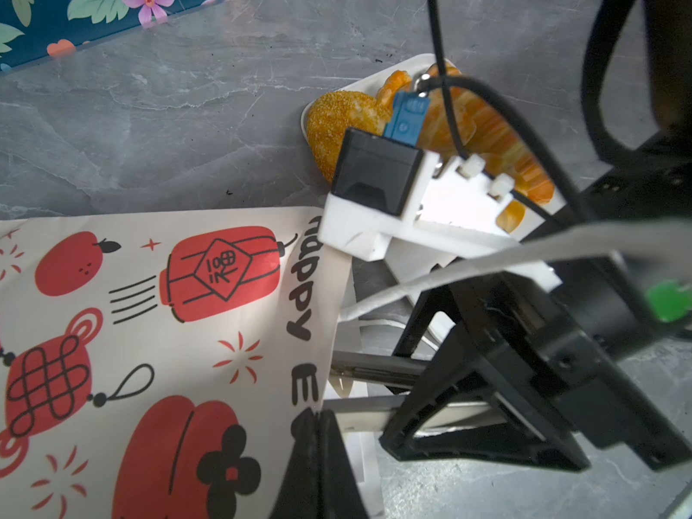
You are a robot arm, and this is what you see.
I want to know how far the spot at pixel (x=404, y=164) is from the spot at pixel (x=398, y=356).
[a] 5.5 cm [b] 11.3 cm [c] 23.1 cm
b
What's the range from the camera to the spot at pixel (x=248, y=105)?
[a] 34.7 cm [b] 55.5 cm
a
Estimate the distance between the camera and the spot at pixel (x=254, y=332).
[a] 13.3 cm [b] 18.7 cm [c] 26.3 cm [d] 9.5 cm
a
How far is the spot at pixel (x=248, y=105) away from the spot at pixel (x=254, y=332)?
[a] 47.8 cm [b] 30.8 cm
b
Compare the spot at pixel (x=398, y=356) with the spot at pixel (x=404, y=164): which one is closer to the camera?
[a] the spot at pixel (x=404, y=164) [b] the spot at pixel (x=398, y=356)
a
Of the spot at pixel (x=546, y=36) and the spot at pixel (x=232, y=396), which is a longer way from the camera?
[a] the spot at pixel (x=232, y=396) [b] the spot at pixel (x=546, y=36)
b
